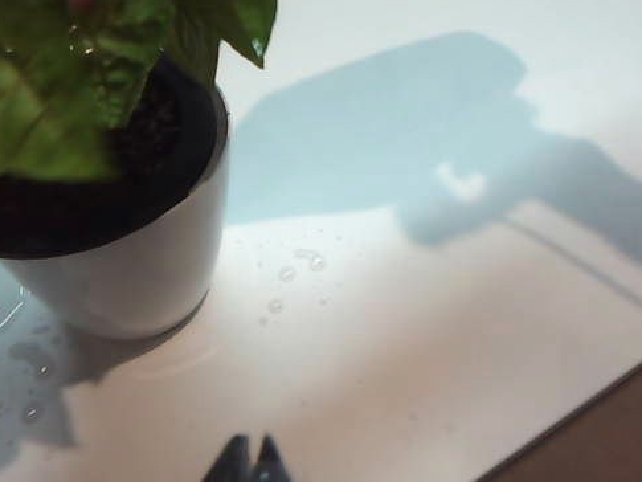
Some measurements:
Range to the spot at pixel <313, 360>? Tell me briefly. Close to 35.0cm.
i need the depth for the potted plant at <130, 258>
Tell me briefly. I'd estimate 25.5cm.
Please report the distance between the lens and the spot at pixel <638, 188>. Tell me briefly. 44.7cm from the camera.
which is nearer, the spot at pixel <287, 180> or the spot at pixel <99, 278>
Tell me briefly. Closer: the spot at pixel <99, 278>
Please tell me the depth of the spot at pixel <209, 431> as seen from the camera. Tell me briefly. Roughly 32.3cm from the viewpoint.
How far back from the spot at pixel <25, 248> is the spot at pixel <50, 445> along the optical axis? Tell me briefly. The spot at pixel <50, 445> sits 8.1cm further back.
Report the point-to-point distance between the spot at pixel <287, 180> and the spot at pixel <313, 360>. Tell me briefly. They're about 14.2cm apart.
